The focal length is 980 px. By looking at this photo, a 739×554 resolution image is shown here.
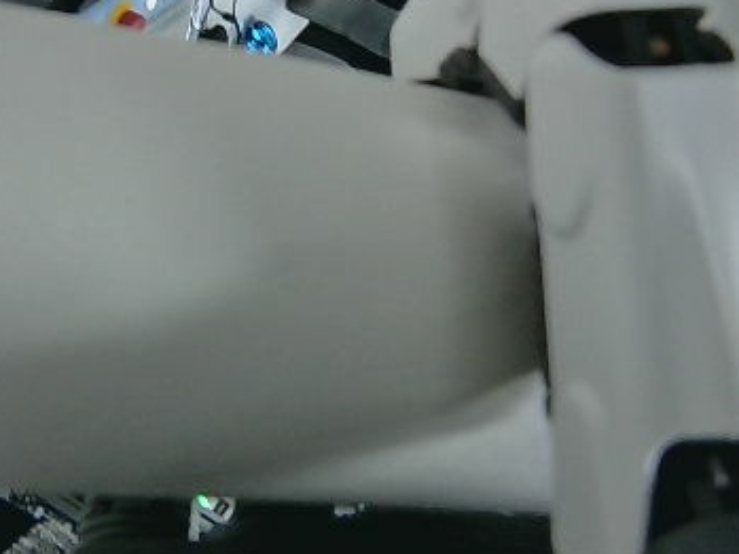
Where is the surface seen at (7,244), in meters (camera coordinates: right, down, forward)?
(-0.038, -0.003, 0.101)

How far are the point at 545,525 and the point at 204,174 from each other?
0.073m

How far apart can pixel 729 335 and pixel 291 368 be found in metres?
0.048

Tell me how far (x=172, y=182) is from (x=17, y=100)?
0.019m

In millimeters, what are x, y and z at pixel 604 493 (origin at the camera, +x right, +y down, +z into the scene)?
(23, 22, 102)

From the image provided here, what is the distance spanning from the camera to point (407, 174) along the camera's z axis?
0.121 metres

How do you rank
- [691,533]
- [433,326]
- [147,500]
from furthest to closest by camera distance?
[147,500] → [433,326] → [691,533]

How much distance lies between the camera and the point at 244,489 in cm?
13.1

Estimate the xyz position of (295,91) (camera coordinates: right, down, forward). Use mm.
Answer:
(-9, -23, 122)

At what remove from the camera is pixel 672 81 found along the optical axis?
0.098m

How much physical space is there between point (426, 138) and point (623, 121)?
0.033m

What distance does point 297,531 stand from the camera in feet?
0.463

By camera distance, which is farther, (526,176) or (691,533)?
(526,176)

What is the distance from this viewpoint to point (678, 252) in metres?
0.097

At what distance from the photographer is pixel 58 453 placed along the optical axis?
0.388ft

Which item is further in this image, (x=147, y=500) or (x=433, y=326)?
(x=147, y=500)

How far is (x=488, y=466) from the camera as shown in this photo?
0.439ft

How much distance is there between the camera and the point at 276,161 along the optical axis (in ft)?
0.377

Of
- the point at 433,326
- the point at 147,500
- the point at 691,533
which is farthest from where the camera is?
the point at 147,500

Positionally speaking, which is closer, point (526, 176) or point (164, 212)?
point (164, 212)

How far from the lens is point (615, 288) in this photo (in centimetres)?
9.9

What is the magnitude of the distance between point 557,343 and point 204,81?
51 mm

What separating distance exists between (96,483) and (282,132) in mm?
51
